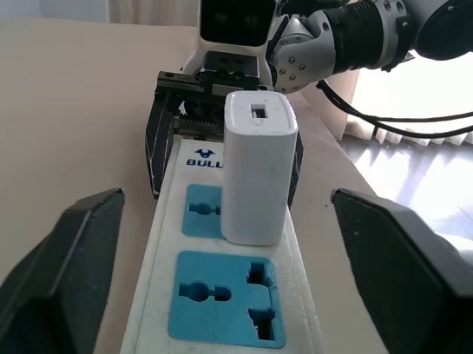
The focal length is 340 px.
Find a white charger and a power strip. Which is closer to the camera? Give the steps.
White charger: pixel (259, 117), depth ~ 12.4 cm
Power strip: pixel (149, 351), depth ~ 9.2 cm
Compare the depths: 9.2 < 12.4
Answer: power strip
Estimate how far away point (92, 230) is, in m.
0.078
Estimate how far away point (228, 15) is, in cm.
19.4
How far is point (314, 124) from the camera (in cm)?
32.6
